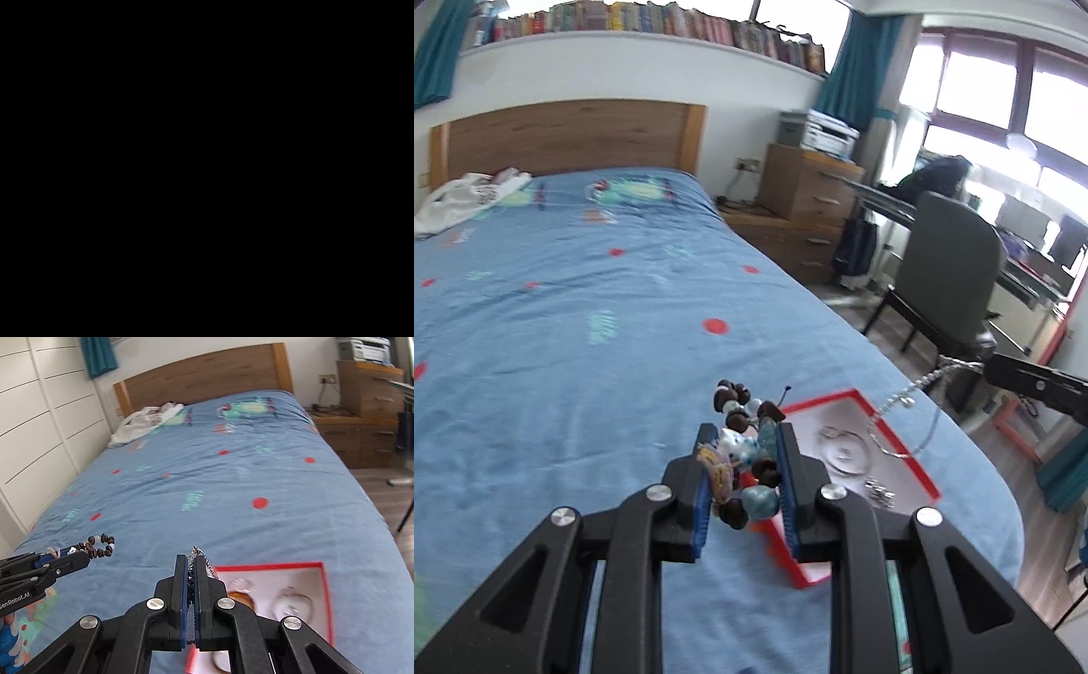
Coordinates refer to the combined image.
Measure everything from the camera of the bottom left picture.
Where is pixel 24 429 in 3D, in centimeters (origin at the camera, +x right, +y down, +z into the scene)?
(-125.9, -54.0, 101.0)

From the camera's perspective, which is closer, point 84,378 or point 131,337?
point 131,337

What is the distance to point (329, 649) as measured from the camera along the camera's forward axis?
0.051 m

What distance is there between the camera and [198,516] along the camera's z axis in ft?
1.885

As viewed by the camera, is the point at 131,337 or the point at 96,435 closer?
the point at 131,337

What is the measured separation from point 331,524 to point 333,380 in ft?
5.497

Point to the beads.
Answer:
(100, 545)

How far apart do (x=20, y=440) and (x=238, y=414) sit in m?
1.491

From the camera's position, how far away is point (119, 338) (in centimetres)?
142.0

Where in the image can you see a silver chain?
[211, 571]

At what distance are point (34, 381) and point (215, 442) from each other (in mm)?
1497

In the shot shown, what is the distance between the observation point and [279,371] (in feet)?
4.587

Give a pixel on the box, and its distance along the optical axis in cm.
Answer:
(326, 603), 28.1 cm

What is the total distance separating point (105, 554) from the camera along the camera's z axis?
216 millimetres

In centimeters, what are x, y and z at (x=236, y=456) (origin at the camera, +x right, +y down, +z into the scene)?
(11.8, -19.3, 82.9)

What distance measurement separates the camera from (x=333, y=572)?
1.097 ft

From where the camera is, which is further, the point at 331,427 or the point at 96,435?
the point at 96,435

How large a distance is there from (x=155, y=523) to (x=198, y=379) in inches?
58.29

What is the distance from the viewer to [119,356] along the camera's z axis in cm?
154.9

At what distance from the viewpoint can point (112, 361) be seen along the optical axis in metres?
1.524
